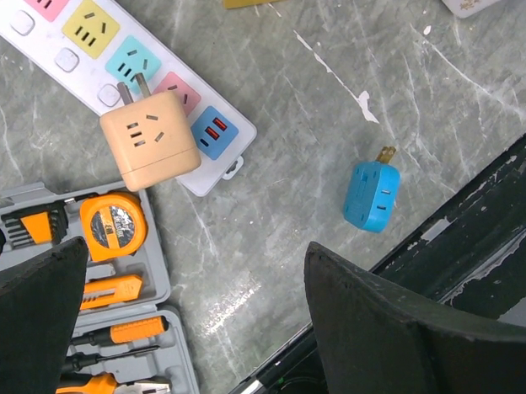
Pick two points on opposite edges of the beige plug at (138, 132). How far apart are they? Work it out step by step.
True size ≈ 5.6 cm
Edge pixels: (109, 144), (185, 114)
Size in pixels = sqrt((185 - 109)^2 + (144 - 114)^2) = 82 px
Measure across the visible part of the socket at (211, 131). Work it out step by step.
True size ≈ 3.5 cm
Edge pixels: (197, 119), (228, 147)
Size in pixels = sqrt((228 - 197)^2 + (147 - 119)^2) = 42 px
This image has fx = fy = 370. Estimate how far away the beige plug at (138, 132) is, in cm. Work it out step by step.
Distance from the camera = focal length * true size / size in pixels = 370 * 5.6 / 82 = 25.3 cm
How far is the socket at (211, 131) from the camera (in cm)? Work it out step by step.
Distance from the camera = focal length * true size / size in pixels = 370 * 3.5 / 42 = 30.8 cm
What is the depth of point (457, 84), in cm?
32.9
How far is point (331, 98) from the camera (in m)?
0.334
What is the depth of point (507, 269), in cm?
35.1
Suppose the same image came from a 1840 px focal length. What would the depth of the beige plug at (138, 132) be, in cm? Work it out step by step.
Distance from the camera = focal length * true size / size in pixels = 1840 * 5.6 / 82 = 125.7 cm
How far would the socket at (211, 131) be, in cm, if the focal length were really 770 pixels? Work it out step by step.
Distance from the camera = focal length * true size / size in pixels = 770 * 3.5 / 42 = 64.2 cm
